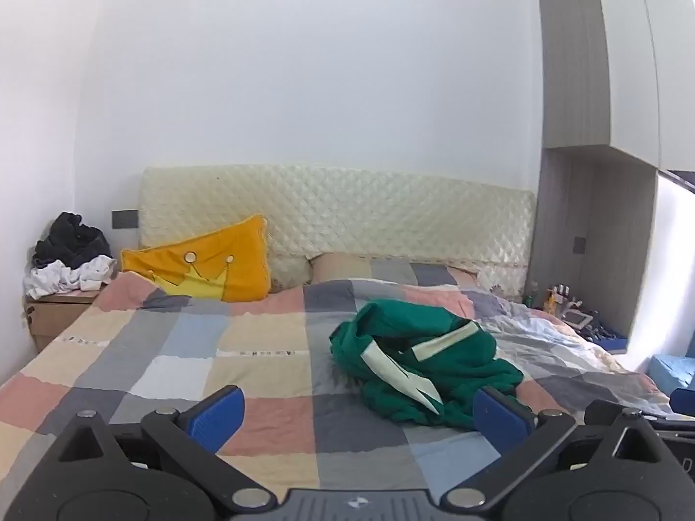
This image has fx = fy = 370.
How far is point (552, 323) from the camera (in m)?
1.28
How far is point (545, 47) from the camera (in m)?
1.35
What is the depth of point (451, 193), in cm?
152.9
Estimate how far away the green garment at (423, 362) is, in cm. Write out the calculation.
Real span ≈ 27.6 cm
Edge pixels: (368, 407), (474, 322)
Apparent span = sqrt((474 - 368)^2 + (407 - 322)^2) = 136 px
Distance from the camera = focal length * real span / apparent span = 370 * 27.6 / 136 = 75.1 cm
